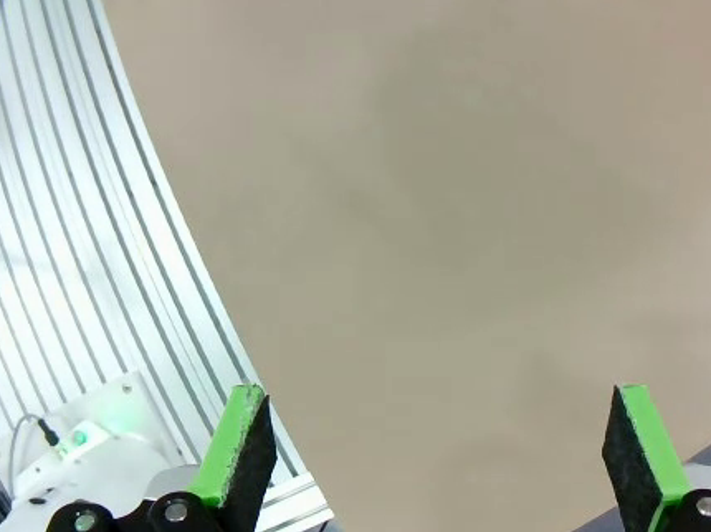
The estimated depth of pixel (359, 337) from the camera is 48.4 centimetres.
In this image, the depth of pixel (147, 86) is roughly 48.7 centimetres.
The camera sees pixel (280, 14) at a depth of 48.9 centimetres.
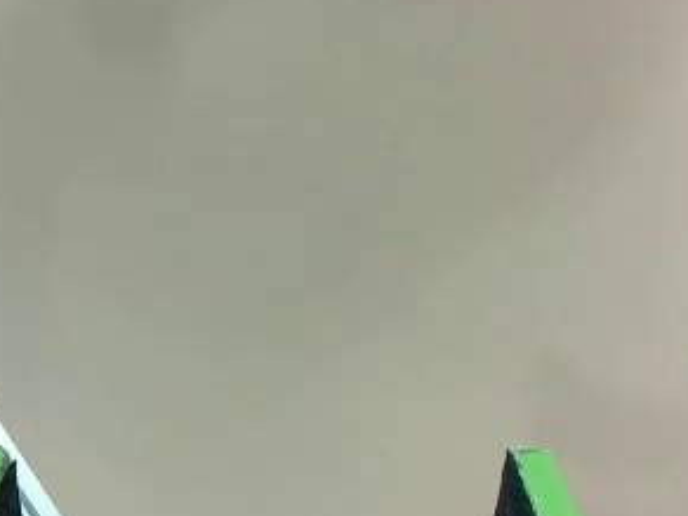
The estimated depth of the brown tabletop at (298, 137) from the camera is 46.1 centimetres.
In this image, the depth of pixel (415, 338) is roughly 45.5 centimetres.
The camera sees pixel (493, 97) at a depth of 46.4 centimetres.
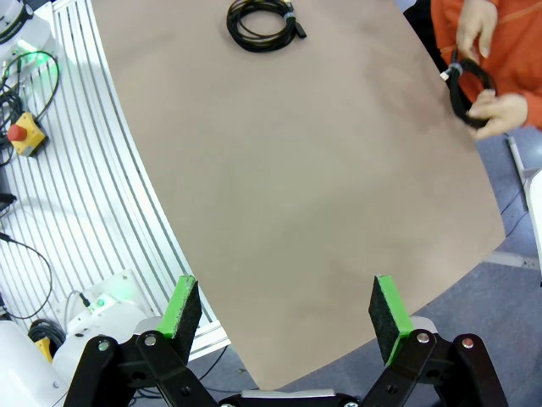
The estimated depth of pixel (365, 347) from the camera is 142.9 centimetres.
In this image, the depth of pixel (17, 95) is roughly 55.3 centimetres.
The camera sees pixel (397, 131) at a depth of 51.4 centimetres.
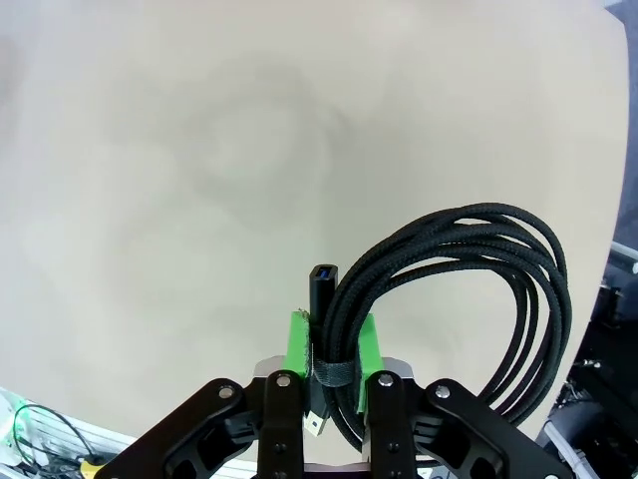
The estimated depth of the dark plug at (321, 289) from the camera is 13.7 centimetres.
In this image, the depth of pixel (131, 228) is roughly 30.3 centimetres.
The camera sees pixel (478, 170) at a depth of 30.1 centimetres.
